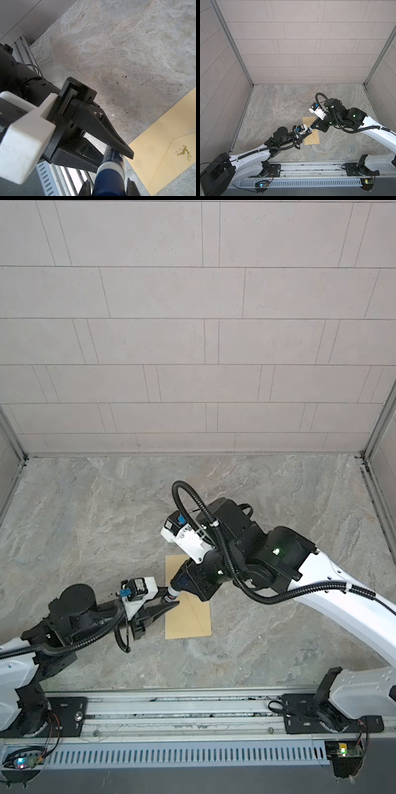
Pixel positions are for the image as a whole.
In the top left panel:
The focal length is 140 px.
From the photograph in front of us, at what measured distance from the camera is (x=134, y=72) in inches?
14.73

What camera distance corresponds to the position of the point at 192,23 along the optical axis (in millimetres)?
349

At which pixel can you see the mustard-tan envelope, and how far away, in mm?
(185, 131), 282 mm

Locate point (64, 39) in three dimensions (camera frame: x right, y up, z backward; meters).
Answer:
(-0.113, 0.188, -0.517)

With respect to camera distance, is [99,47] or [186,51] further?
[99,47]

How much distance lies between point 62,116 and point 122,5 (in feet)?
1.421

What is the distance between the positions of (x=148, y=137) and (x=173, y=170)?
81mm

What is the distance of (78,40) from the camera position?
489 millimetres

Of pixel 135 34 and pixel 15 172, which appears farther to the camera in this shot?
pixel 135 34

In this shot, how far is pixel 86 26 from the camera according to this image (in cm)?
49.2

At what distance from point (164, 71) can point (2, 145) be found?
1.160 feet

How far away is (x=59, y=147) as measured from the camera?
150 mm

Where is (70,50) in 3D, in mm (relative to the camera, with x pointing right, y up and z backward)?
(-88, 147, -491)

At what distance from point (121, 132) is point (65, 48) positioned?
0.331 metres

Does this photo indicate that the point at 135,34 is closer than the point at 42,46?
Yes

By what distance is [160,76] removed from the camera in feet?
1.122

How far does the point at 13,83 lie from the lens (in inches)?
6.91

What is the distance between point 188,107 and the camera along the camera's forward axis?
0.293 m
